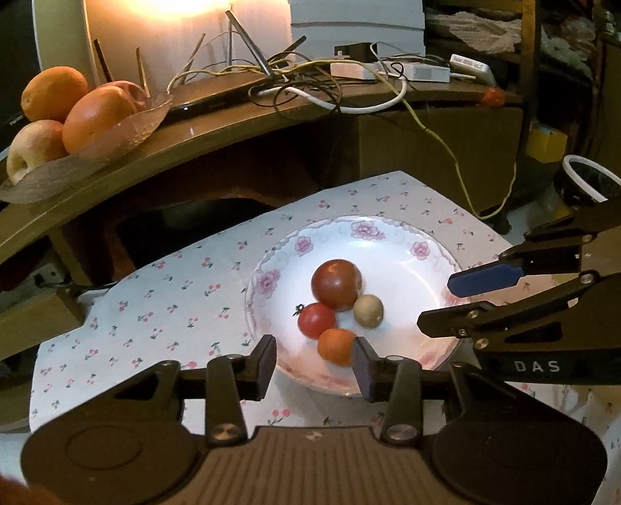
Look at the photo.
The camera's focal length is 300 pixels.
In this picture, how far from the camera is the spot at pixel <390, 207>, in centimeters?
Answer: 36.1 centimeters
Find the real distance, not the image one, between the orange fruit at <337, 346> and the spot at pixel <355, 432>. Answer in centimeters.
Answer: 14.1 centimeters
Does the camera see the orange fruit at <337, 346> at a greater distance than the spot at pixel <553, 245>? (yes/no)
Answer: Yes
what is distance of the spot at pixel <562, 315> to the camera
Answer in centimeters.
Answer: 8.2 centimeters
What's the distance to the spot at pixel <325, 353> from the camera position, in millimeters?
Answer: 195 millimeters
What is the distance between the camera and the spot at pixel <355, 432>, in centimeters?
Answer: 5.4 centimeters
